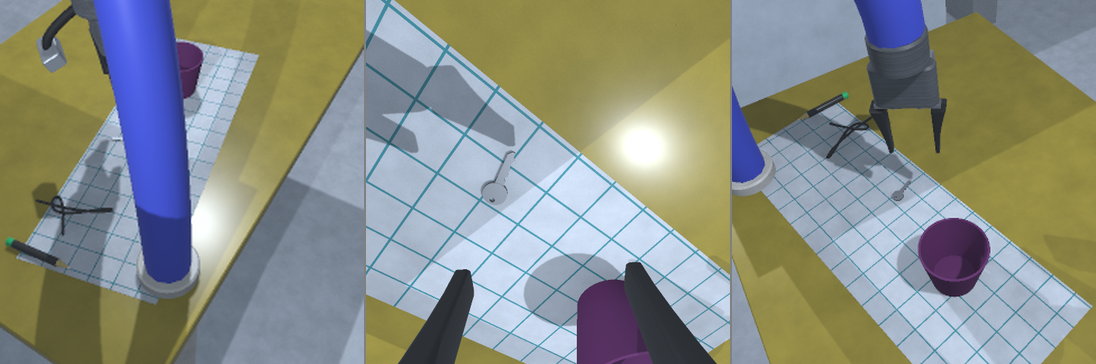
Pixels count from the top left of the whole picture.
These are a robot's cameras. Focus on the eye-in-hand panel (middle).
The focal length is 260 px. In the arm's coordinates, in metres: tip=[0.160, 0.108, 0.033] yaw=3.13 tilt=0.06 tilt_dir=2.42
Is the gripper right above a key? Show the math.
Key: pixel (498, 185)
Where the gripper would land: (538, 178)
Offset right in the picture ≈ -0.031 m
Offset up in the picture ≈ -0.002 m
Picture right, in the arm's axes = (cos(yaw), sin(yaw)) = (cos(3.13), sin(3.13)) = (-1.000, 0.012)
Picture up, in the arm's axes = (-sin(yaw), cos(yaw)) = (-0.012, -1.000)
Move = offset right × picture right + offset up × picture up = -0.031 × (-1.000, 0.012) + (-0.002) × (-0.012, -1.000) = (0.031, 0.002) m
Target = tip + move = (0.160, 0.108) + (0.031, 0.002) = (0.191, 0.110) m
Distance to move = √(0.031² + 0.002²) = 0.031 m
Lined up (within 0.02 m)? 0.031 ≥ 0.02, so no
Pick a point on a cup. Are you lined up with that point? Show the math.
Cup: pixel (608, 327)
Where the gripper would land: (538, 178)
Offset right in the picture ≈ 0.045 m
Offset up in the picture ≈ -0.103 m
Picture right, in the arm's axes = (cos(yaw), sin(yaw)) = (cos(3.13), sin(3.13)) = (-1.000, 0.012)
Picture up, in the arm's axes = (-sin(yaw), cos(yaw)) = (-0.012, -1.000)
Move = offset right × picture right + offset up × picture up = 0.045 × (-1.000, 0.012) + (-0.103) × (-0.012, -1.000) = (-0.044, 0.104) m
Target = tip + move = (0.160, 0.108) + (-0.044, 0.104) = (0.116, 0.212) m
Distance to move = √((-0.044)² + 0.104²) = 0.113 m
Lined up (within 0.02 m)? 0.113 ≥ 0.02, so no
